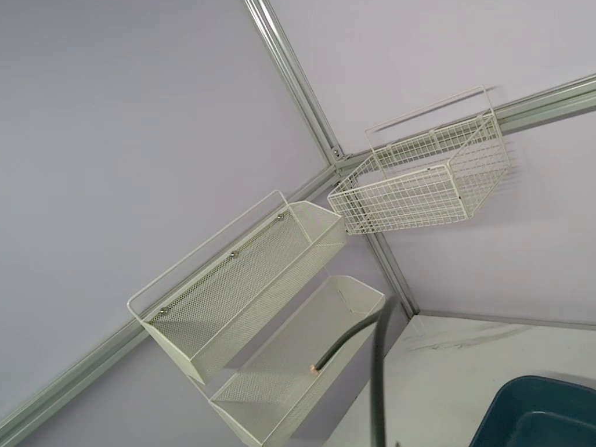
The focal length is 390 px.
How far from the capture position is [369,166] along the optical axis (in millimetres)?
806

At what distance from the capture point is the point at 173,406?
0.671 metres

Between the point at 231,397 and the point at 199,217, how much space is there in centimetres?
29.6

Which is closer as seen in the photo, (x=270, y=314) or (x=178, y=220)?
(x=270, y=314)

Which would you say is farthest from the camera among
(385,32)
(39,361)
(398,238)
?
(398,238)

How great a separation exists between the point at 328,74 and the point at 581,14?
1.468 feet

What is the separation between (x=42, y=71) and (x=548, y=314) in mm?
904

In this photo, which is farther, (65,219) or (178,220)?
(178,220)

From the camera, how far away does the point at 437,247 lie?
2.655 ft

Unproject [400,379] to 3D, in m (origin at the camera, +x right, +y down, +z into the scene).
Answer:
(0.217, 0.309, 0.778)

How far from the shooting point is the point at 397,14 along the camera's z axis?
24.11 inches

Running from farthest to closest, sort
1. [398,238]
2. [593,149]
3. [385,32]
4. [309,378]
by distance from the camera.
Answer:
1. [398,238]
2. [309,378]
3. [385,32]
4. [593,149]

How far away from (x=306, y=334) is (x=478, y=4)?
0.599 m

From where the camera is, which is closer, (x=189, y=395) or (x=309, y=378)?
(x=189, y=395)

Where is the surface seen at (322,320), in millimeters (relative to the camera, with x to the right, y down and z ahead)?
(56, 189, 800)

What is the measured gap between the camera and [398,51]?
2.101ft

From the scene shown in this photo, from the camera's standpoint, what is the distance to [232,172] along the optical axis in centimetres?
76.2

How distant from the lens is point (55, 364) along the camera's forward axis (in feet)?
1.981

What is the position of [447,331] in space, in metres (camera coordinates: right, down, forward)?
(0.334, 0.226, 0.811)

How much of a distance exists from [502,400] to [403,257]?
0.422 meters

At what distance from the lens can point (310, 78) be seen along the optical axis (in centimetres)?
82.4

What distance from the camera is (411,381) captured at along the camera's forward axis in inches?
29.65

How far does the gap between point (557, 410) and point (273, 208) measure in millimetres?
590
